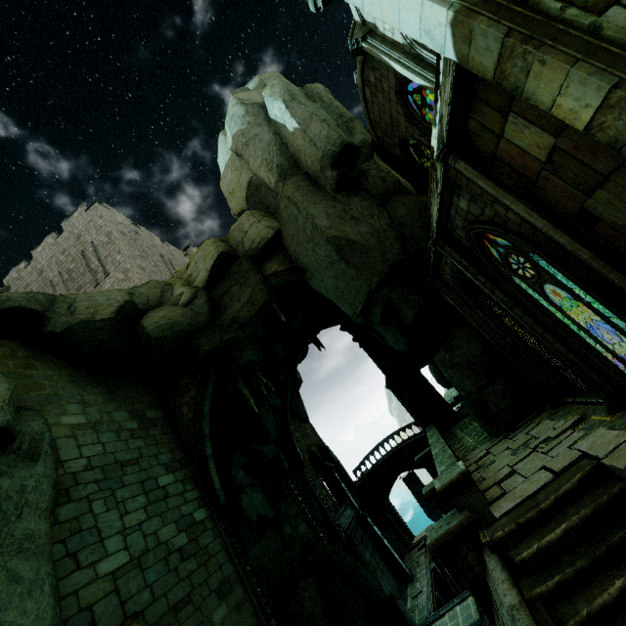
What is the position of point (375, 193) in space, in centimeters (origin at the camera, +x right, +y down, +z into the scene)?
(269, -518, 1354)

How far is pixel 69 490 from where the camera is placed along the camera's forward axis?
30.9 feet

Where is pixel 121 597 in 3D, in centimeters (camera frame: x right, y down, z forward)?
(-528, 784, 864)

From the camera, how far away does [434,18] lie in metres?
3.41

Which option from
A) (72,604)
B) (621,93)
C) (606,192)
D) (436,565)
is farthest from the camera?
(436,565)

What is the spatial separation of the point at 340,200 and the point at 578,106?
1111 centimetres

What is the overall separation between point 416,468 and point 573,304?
26311 mm

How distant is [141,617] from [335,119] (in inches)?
723

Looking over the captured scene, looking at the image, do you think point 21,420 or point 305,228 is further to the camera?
point 305,228

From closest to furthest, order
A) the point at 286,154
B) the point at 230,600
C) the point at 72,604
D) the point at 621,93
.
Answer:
the point at 621,93, the point at 72,604, the point at 230,600, the point at 286,154

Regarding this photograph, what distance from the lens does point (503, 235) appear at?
636 centimetres

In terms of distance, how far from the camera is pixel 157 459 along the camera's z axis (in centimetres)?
1290

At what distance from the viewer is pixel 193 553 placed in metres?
11.3

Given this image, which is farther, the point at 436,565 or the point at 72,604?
the point at 436,565

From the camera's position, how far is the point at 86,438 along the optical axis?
36.0ft

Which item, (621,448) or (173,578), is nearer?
(621,448)

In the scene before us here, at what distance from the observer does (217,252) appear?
14.9 m

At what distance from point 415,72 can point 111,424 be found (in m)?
16.9

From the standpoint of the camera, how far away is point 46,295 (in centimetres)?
1222

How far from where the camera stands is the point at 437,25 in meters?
3.45

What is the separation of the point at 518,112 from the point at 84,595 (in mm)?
13699

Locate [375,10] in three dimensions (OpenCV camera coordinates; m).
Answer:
(0.80, -3.91, 4.05)

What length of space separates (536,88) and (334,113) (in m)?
12.6
